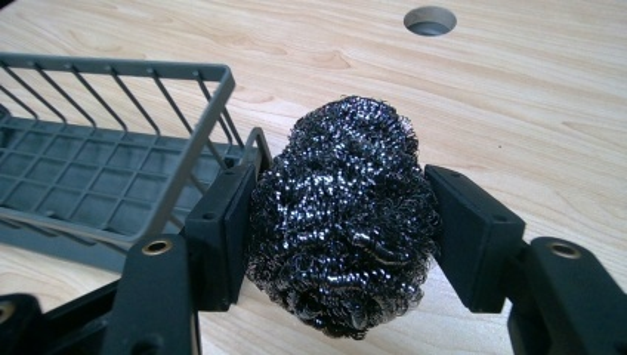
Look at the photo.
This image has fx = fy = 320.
Compute the depth of the steel wool scourer near (343,215) in camera coordinates. 7.4 centimetres
Range to pixel (466,172)? 22.1 centimetres
10 centimetres — is pixel (85,232) closer than that to the camera? Nope
Report the depth value at pixel (463,39). 28.8 centimetres
Which is nearer to us in this shot, pixel (126,64) or pixel (567,21)? Pixel (126,64)
